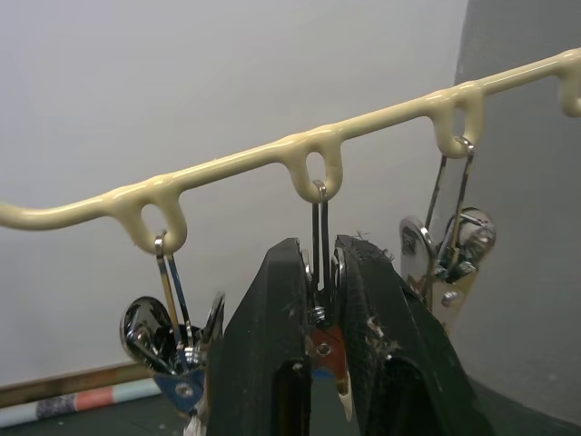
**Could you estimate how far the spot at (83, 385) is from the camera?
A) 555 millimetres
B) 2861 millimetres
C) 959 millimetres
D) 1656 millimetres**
C)

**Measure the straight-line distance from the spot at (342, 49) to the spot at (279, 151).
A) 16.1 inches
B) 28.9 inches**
B)

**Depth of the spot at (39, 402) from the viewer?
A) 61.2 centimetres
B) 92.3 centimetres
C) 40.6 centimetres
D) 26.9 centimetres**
B)

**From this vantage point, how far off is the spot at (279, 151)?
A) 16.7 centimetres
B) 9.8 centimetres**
B)

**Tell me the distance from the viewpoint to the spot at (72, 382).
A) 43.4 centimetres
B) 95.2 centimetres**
B)

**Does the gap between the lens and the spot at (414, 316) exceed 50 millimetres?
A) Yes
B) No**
A)

